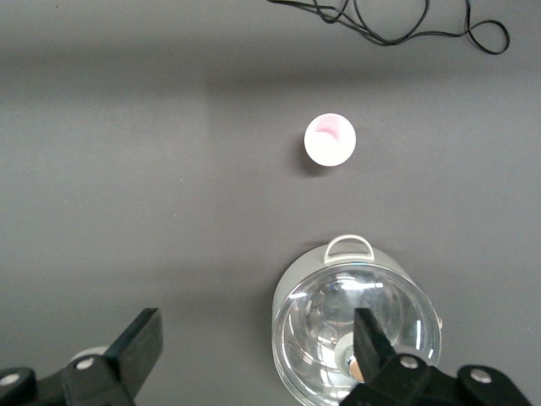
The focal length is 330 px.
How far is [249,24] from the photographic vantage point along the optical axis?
55.4 centimetres

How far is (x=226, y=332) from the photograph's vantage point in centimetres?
61.1

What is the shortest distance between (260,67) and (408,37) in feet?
0.83

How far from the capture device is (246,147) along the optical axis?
1.886 ft

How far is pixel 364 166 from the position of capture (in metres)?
0.57

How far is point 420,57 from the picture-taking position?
54.9cm

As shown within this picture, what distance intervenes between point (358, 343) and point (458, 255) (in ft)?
1.74

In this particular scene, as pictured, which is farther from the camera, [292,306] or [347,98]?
[347,98]

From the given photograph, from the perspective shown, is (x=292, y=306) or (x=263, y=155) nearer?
(x=292, y=306)

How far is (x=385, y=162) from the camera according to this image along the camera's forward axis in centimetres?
56.9

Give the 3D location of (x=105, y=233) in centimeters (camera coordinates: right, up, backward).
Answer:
(-30.9, -5.3, -60.0)

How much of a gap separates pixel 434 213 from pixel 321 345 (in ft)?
0.99

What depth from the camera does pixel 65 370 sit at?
0.346 ft

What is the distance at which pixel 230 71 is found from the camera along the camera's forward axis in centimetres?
56.3

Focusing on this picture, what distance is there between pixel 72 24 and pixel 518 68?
2.517ft

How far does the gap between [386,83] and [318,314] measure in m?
0.41

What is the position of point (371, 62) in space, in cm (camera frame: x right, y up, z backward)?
(16.8, 24.1, -55.3)

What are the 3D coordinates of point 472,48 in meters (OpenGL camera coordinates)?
(0.335, 0.261, -0.544)

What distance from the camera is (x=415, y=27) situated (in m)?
0.54

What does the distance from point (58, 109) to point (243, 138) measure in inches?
13.26

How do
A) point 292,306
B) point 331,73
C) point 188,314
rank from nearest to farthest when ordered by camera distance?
point 292,306 < point 331,73 < point 188,314

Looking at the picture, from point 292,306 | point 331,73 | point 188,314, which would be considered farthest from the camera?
point 188,314

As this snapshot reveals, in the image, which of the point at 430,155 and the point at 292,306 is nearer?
the point at 292,306
